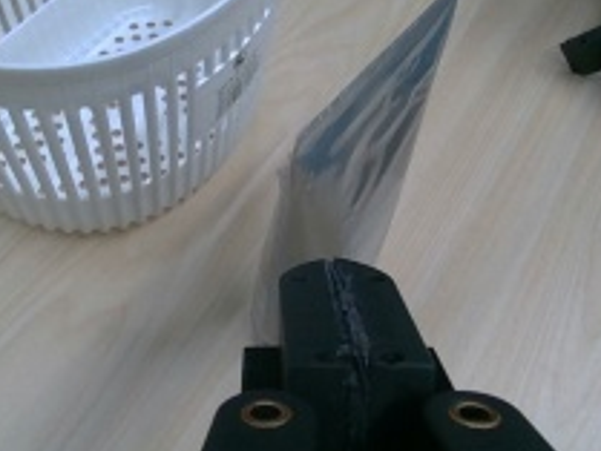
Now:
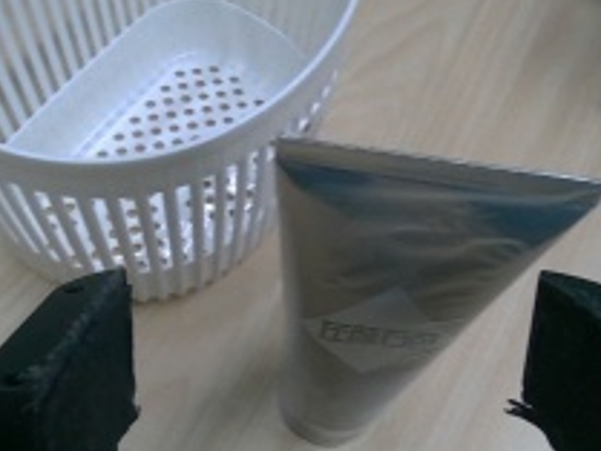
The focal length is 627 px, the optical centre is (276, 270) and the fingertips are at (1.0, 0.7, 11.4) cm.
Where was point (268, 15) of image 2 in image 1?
out of view
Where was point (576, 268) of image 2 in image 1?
[507, 216]
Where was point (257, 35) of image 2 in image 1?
out of view
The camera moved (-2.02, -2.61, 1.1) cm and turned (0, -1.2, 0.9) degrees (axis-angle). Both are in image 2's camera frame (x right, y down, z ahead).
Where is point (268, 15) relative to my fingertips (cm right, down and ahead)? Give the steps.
In image 1: out of view, so can't triangulate
Depth ~ 27.9 cm
Right of the camera = (x - centre x) * depth / focal length = (268 - 276) * 27.9 / 627 = -0.4 cm
Down from the camera = (y - centre y) * depth / focal length = (15 - 270) * 27.9 / 627 = -11.3 cm
From the fingertips = (right, down, depth) - fingertips = (-0.4, -11.3, 27.9) - (1.0, 0.7, 11.4) = (-1.4, -12.0, 16.5) cm
Is that point where the fingertips would close? no
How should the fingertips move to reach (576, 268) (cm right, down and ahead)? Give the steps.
In image 1: (507, 216)
Lens distortion: small
Without the rotation = (507, 216) rotated by (0, 1.2, -0.9) degrees = (521, 212)
Disparity in y = 212 - 268 = -56 px
Pixels from centre = 212 - 270 = -58 px
Depth = (focal length * move down - pixels from centre * move ahead) / disparity = (627 * (-2.61) - (-58) * 1.1) / (-56) = (-1636.47 - (-63.8)) / (-56) = -1572.67 / (-56) = 28.1 cm
Right of the camera = (x - centre x) * depth / focal length = (576 - 276) * 28.1 / 627 = 13.4 cm
Down from the camera = (y - centre y) * depth / focal length = (268 - 270) * 28.1 / 627 = -0.1 cm
From the fingertips = (right, down, depth) - fingertips = (13.4, -0.1, 28.1) - (1.0, 0.7, 11.4) = (12.4, -0.8, 16.7) cm
Is that point where the fingertips would close? no
